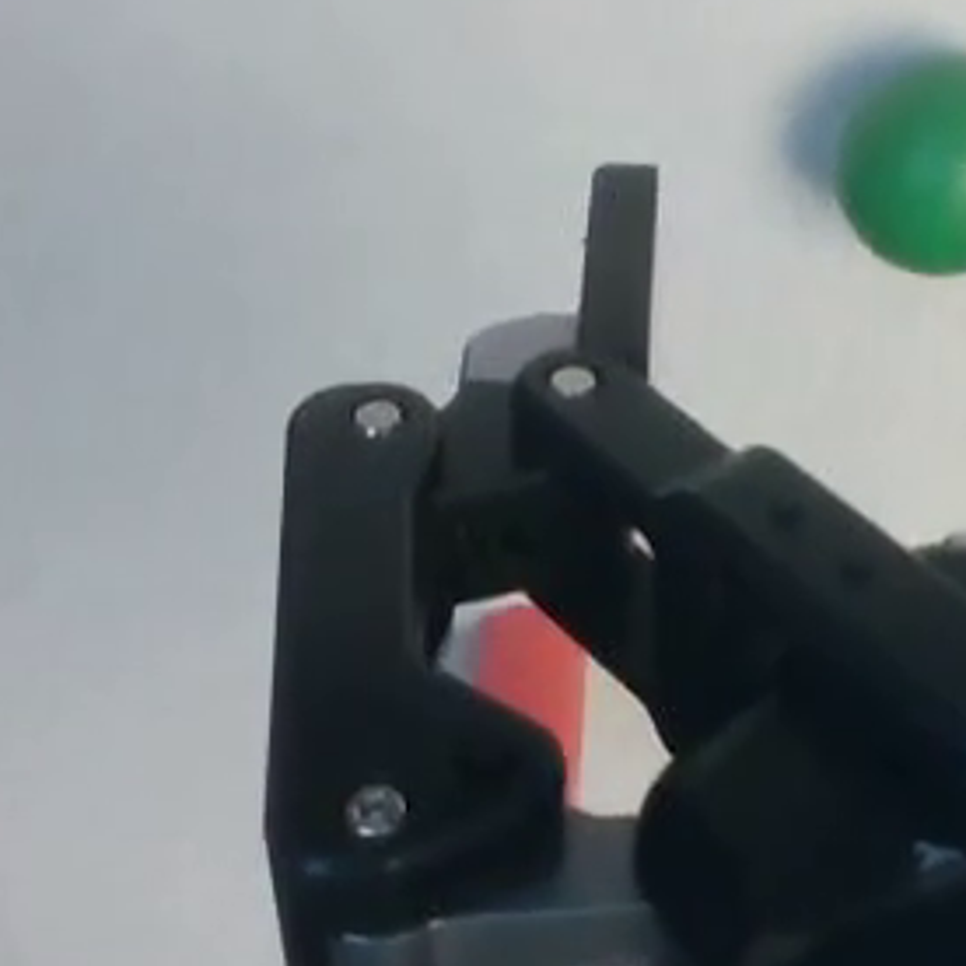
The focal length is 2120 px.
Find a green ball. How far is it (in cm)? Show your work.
Position in the image: (950, 152)
Endpoints: (945, 57), (945, 271)
Span in the image = 271 − 57 = 214 px
True span ≈ 4.1 cm
Distance from the camera = focal length × true span ÷ span in the image = 2120 × 4.1 ÷ 214 = 40.6 cm
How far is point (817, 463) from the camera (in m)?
0.506
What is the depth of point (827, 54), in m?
0.440
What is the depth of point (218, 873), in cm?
59.9
